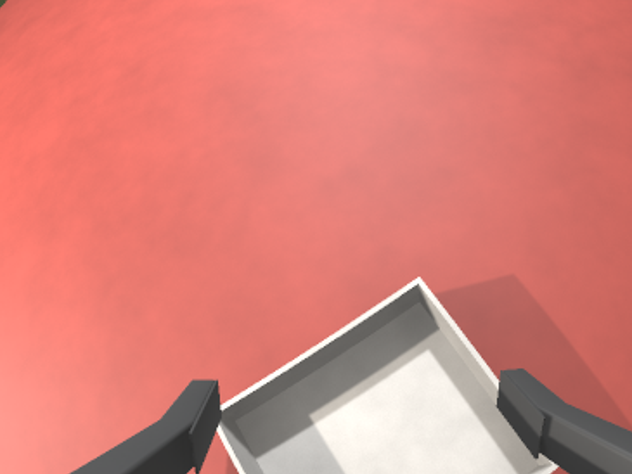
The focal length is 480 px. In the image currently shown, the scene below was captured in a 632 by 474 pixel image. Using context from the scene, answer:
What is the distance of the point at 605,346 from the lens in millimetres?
270

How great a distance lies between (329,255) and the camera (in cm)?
34.7

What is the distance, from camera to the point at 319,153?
392 millimetres

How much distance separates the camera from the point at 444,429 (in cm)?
27.0

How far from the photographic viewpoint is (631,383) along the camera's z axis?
0.25 meters

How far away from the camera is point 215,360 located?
1.079 ft

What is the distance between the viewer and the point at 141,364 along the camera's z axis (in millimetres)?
341

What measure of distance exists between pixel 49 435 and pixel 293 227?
0.882 ft

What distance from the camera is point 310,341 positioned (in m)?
0.32

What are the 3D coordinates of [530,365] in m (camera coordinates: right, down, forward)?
(0.139, 0.082, 0.278)

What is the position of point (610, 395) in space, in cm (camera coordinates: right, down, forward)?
(19.0, 10.1, 25.5)
